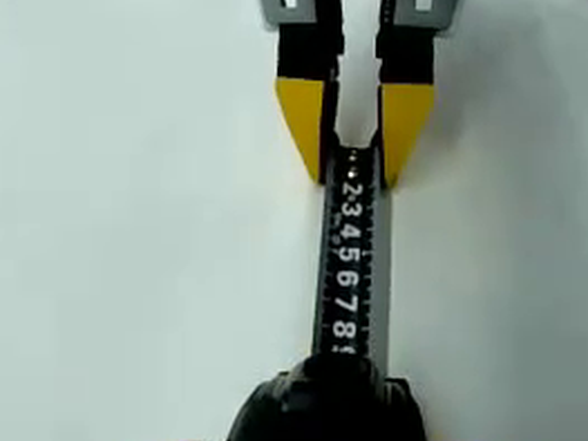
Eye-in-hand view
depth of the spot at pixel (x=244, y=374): 18 centimetres
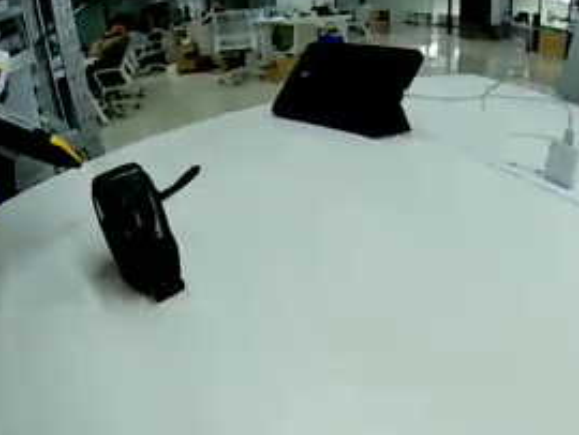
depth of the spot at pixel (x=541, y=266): 32 centimetres
